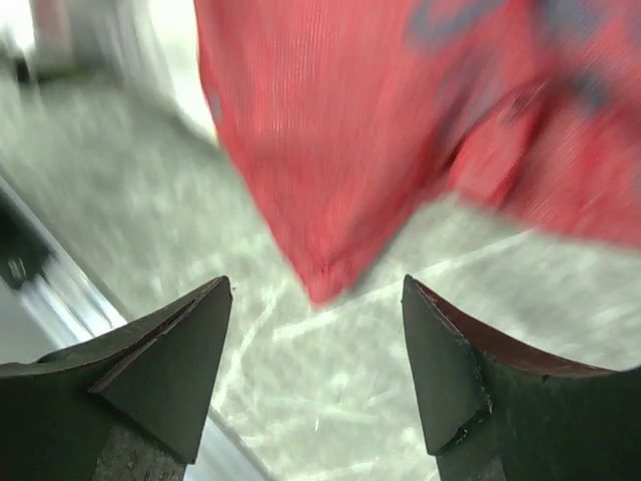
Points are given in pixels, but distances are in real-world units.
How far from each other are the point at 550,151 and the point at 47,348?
51.2 cm

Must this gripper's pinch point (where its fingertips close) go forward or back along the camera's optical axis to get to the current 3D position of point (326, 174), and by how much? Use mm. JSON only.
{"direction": "forward", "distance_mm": 81}

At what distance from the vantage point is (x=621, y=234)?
0.792 feet

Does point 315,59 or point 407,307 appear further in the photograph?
point 315,59

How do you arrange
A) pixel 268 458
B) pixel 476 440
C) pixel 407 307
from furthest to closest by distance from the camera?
pixel 268 458 → pixel 407 307 → pixel 476 440

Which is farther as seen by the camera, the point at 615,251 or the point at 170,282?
the point at 170,282

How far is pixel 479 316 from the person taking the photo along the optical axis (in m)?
0.28

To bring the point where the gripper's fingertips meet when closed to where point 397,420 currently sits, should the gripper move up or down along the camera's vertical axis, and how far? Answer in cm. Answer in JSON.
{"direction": "down", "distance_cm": 12.4}

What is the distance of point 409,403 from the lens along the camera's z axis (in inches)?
11.90

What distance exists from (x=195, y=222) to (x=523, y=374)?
324mm

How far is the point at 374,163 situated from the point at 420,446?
0.23 meters

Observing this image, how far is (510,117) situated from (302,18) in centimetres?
11.1

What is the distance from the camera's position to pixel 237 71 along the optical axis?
21.6cm

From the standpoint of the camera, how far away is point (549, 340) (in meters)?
0.27

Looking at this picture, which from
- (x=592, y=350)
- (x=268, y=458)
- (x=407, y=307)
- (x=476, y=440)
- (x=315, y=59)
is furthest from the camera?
(x=268, y=458)

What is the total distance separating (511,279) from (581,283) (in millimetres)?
42

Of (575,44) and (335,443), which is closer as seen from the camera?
(575,44)

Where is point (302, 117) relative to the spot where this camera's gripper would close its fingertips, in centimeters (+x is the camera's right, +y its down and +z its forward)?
(-0.9, -8.4, 6.4)

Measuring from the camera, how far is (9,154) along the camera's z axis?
0.42 metres

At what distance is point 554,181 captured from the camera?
0.24m

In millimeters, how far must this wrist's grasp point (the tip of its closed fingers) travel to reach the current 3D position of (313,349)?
189

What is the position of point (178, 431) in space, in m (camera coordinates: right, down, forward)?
(-0.038, 0.049, 0.100)

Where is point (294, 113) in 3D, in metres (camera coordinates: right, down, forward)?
(-0.018, -0.068, 0.213)

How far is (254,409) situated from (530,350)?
31.5cm

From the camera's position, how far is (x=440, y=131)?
0.645 feet

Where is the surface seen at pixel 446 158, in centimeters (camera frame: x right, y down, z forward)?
(6.3, -4.3, 21.1)

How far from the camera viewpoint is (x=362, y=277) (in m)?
0.30
